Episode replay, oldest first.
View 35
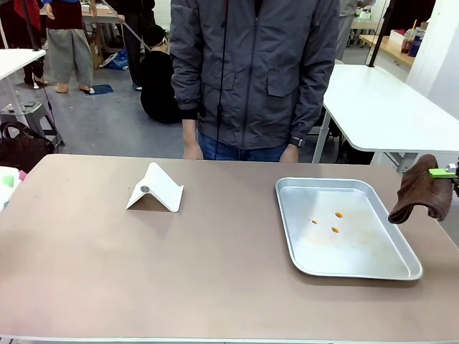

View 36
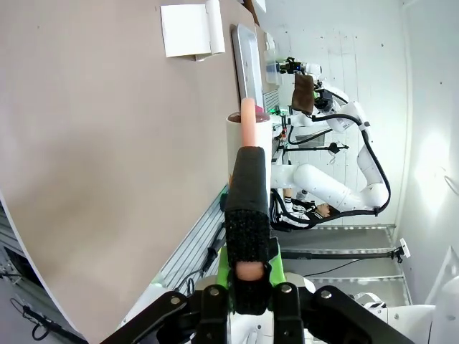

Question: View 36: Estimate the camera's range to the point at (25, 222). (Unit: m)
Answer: about 0.189 m

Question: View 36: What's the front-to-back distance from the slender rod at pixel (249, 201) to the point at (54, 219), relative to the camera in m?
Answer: about 0.106 m

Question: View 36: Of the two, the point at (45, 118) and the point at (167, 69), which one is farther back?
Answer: the point at (167, 69)

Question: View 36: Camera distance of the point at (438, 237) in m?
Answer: about 2.198 m

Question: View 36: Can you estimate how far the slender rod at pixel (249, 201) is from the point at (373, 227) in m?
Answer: about 4.694 m

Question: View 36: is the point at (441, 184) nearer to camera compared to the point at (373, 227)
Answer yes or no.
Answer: yes

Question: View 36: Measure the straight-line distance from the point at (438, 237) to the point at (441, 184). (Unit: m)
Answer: about 0.603 m

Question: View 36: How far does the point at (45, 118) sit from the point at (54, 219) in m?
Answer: about 0.103 m

